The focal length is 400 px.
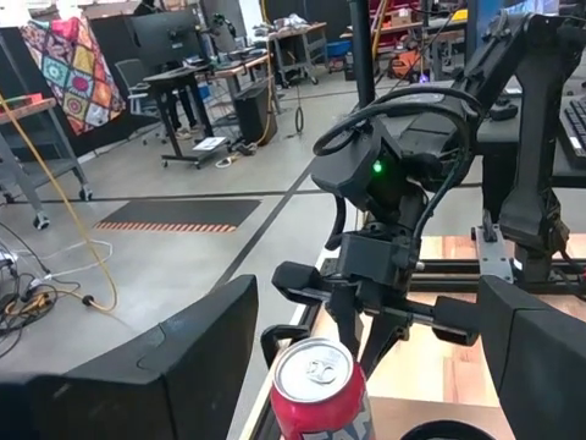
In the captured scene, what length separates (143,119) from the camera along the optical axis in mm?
5612

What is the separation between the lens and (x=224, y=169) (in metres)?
3.979

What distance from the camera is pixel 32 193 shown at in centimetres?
361.9

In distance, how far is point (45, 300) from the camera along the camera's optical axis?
8.343 ft

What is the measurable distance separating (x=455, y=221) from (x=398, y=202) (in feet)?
7.170

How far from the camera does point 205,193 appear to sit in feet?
11.646

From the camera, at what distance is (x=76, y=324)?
90.84 inches

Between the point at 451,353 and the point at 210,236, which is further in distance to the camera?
the point at 210,236

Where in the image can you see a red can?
(319, 394)

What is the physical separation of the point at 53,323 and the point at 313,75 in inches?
183.87

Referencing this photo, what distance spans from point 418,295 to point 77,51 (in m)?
5.707

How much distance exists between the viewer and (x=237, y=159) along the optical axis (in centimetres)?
415.3

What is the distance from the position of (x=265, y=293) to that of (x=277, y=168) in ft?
5.847

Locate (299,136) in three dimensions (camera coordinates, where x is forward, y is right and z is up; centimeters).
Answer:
(439.5, 8.5, 92.4)

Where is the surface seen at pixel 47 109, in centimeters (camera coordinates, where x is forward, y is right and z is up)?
(355.4, -209.6, 94.6)

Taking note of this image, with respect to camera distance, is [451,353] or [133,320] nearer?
[451,353]

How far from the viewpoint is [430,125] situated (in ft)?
1.262

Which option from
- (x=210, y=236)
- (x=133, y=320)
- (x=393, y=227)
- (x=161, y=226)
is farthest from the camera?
(x=161, y=226)
